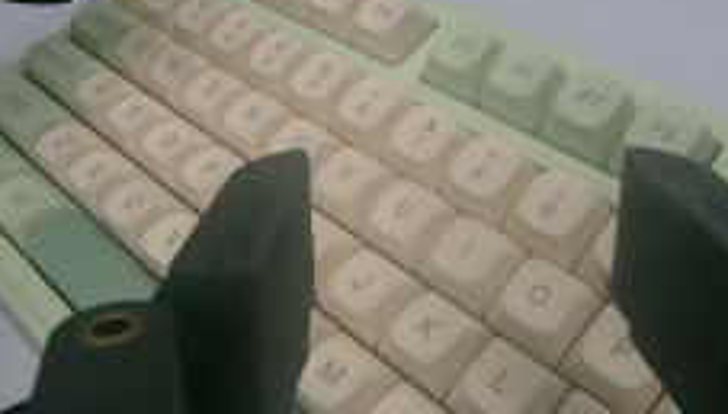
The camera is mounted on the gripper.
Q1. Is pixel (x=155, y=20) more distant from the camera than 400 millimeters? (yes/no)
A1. no

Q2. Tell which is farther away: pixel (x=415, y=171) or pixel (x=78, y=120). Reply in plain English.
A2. Farther: pixel (x=78, y=120)

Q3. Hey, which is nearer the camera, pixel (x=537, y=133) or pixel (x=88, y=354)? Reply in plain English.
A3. Pixel (x=88, y=354) is closest.

